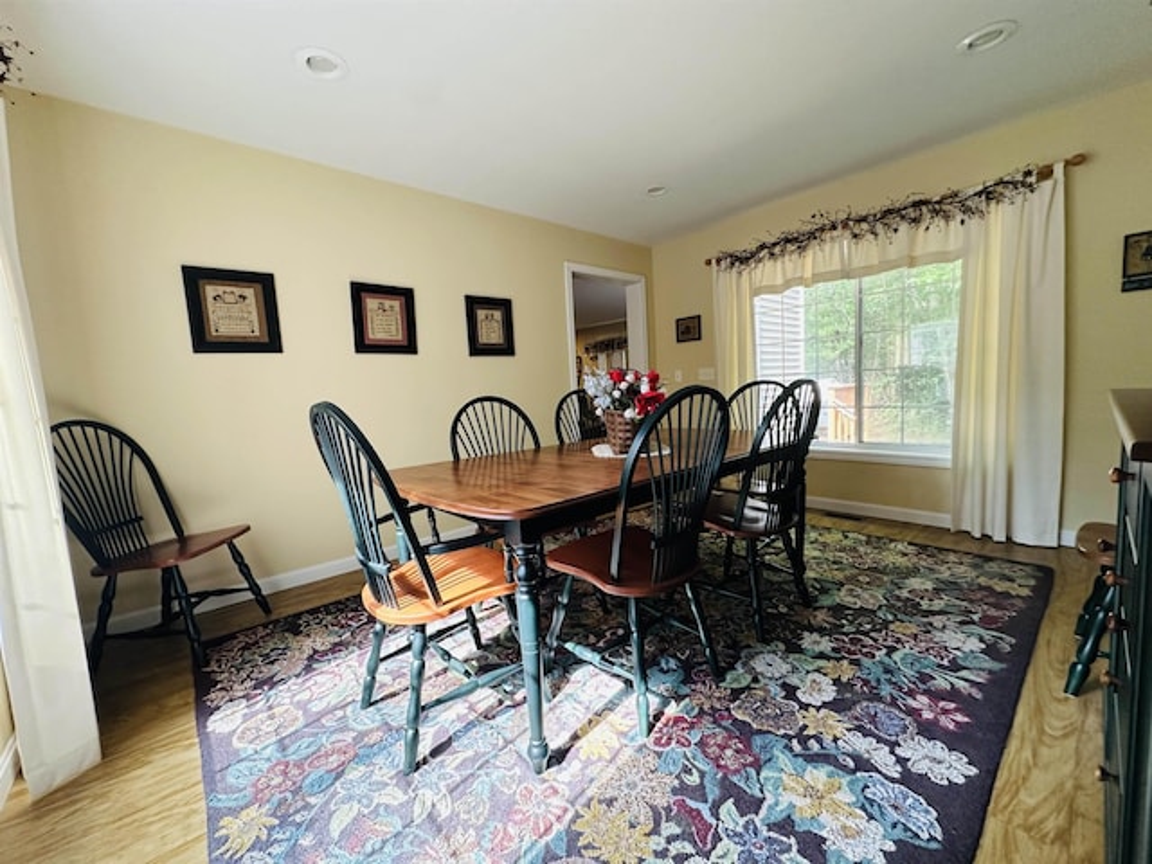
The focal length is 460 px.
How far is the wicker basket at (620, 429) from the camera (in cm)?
203.7
